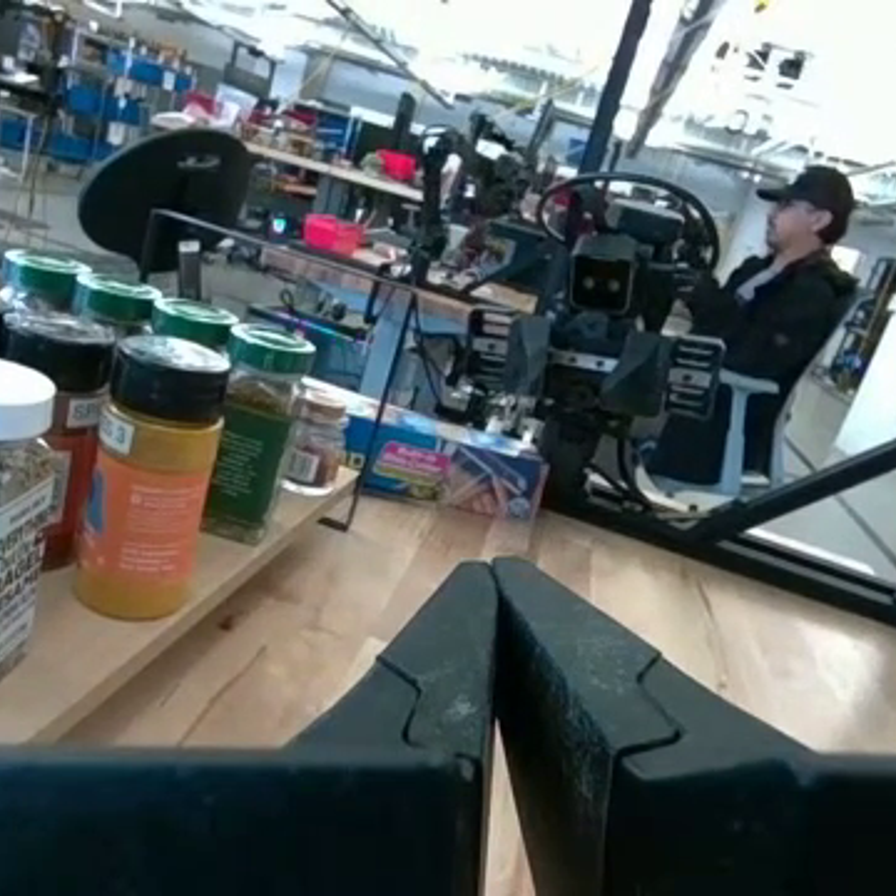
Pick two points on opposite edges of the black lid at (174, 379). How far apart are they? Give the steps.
True size ≈ 4.1 cm
Edges: (112, 367), (224, 389)
Size in the image = √((224 − 112)² + (389 − 367)²) = 114 px
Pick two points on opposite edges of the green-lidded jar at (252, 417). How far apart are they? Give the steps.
True size ≈ 10.8 cm
Edges: (222, 536), (276, 329)
Size in the image = √((276 − 222)² + (536 − 329)²) = 214 px
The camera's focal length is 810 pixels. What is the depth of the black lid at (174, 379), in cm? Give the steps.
Distance from the camera = focal length × true size / size in the image = 810 × 4.1 / 114 = 29.1 cm
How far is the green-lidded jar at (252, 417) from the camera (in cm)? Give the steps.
Distance from the camera = focal length × true size / size in the image = 810 × 10.8 / 214 = 40.9 cm
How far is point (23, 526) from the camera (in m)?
0.26
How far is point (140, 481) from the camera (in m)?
0.30
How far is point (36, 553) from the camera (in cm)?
27.7
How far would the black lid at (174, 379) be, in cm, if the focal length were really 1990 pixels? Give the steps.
Distance from the camera = focal length × true size / size in the image = 1990 × 4.1 / 114 = 71.6 cm
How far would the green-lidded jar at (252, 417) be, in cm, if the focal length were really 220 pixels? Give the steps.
Distance from the camera = focal length × true size / size in the image = 220 × 10.8 / 214 = 11.1 cm
